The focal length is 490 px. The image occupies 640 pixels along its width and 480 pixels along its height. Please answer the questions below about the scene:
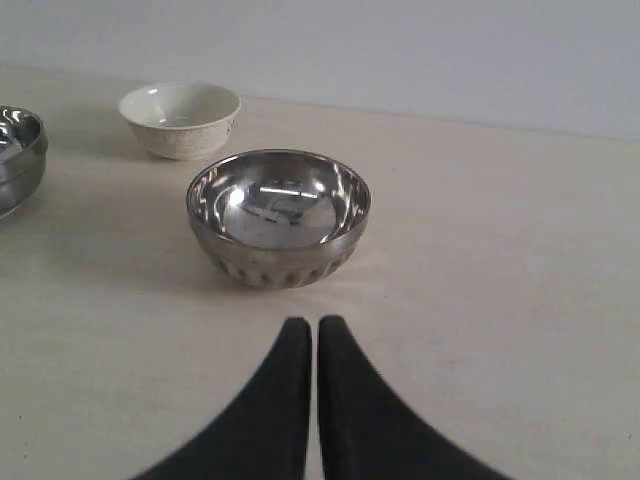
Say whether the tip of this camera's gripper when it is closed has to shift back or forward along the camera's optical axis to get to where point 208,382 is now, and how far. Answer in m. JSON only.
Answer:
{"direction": "forward", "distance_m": 0.187}

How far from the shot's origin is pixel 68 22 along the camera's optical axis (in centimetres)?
68.9

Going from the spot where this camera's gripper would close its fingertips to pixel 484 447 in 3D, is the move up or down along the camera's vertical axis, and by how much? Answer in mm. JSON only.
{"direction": "down", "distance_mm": 98}

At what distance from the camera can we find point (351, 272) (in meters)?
0.398

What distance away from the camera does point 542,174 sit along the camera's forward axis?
557 millimetres

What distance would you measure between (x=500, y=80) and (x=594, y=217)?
223mm

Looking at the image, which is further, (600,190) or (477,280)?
(600,190)

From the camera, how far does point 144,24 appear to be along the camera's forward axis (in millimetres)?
669

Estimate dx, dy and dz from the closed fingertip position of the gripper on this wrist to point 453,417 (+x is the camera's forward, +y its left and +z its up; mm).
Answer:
(178, -82, -87)

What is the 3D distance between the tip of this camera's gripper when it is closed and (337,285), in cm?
26.6

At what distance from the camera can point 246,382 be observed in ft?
1.016

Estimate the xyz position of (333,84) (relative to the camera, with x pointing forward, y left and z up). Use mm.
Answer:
(668, -20, 182)

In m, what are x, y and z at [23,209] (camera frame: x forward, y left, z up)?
(0.437, 0.259, 0.008)

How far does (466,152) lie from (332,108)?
0.637 feet

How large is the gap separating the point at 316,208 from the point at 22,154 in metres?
0.234

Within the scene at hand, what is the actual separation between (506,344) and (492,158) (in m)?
0.293

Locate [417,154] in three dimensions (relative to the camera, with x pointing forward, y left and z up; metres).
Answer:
(0.578, -0.116, 0.076)

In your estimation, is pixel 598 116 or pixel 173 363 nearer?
pixel 173 363

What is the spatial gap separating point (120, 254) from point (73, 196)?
0.336 feet

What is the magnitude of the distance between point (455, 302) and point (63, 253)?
30.9cm

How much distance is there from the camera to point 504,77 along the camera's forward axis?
62.1cm

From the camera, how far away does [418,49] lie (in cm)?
61.9

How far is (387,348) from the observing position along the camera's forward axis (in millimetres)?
337

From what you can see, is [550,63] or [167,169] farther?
[550,63]

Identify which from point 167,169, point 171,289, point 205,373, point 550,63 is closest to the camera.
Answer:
point 205,373

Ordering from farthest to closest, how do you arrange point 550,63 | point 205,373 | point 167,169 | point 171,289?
point 550,63 > point 167,169 > point 171,289 > point 205,373

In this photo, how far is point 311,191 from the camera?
424mm
